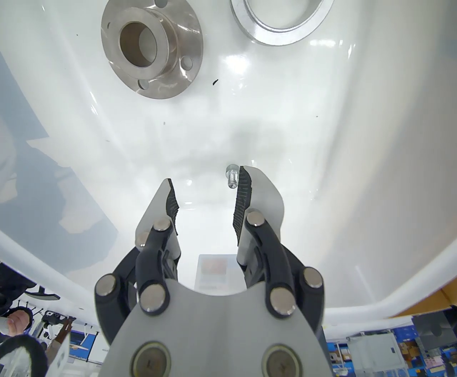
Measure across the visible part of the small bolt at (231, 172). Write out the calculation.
Real size: about 2.1 cm
Endpoints: (230, 188), (233, 163)
Size in pixels = sqrt((233 - 230)^2 + (188 - 163)^2) = 25 px
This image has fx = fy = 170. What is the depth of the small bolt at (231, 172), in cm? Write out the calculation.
Distance = focal length * real size / size in pixels = 170 * 2.1 / 25 = 14.3 cm
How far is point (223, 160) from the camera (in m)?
0.144
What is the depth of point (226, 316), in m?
0.053
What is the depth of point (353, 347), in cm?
378.9
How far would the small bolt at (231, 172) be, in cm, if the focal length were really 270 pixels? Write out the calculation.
Distance = focal length * real size / size in pixels = 270 * 2.1 / 25 = 22.7 cm
